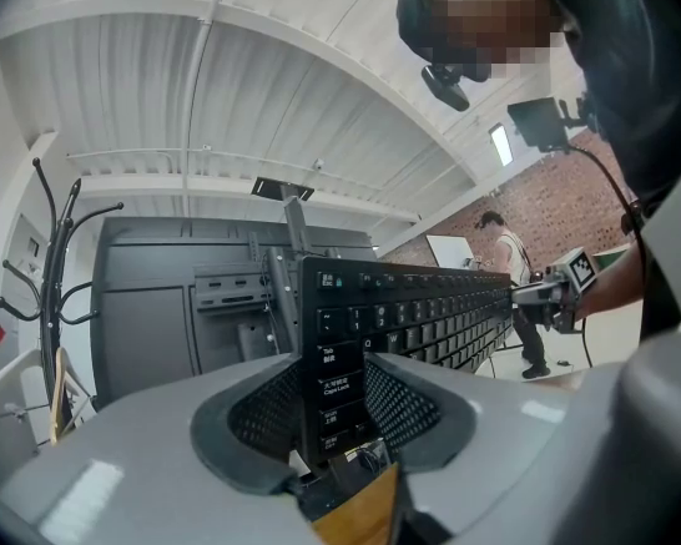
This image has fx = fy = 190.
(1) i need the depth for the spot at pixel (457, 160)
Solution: 2.13 meters
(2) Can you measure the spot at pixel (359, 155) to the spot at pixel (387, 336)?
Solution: 2.36 meters
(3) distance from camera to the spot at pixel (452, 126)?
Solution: 1.78 meters
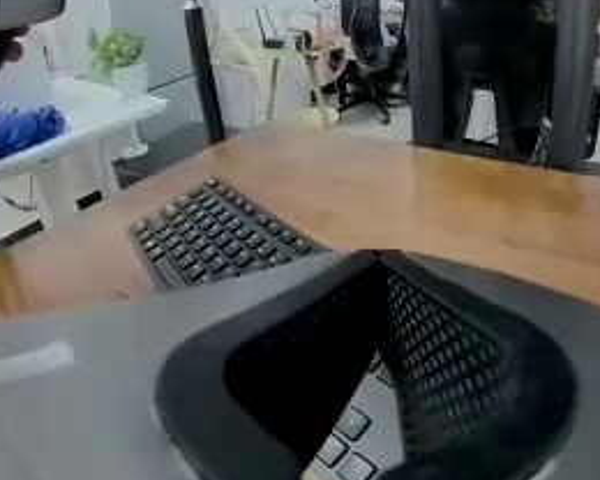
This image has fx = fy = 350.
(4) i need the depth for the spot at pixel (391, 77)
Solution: 2.42 meters
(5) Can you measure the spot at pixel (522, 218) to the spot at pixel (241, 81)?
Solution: 1.89 meters
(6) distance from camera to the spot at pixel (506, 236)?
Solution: 0.32 meters
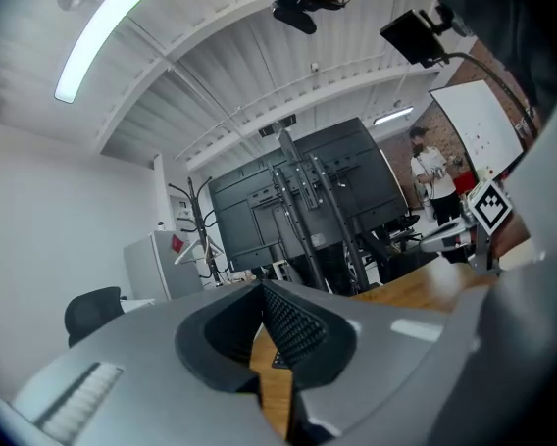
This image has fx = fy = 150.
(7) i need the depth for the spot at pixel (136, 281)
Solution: 1.02 meters
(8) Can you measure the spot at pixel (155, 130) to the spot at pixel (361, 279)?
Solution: 2.63 meters
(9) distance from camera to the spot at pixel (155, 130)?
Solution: 1.37 meters
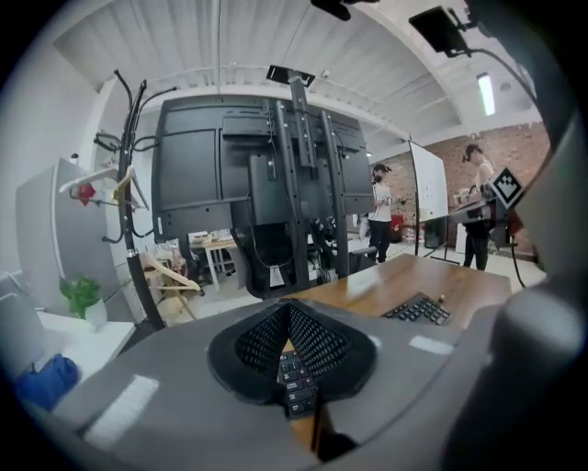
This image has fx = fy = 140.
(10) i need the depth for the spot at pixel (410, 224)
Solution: 3.05 meters
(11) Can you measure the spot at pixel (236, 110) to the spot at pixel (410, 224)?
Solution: 4.26 meters
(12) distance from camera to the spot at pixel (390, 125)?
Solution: 2.25 meters
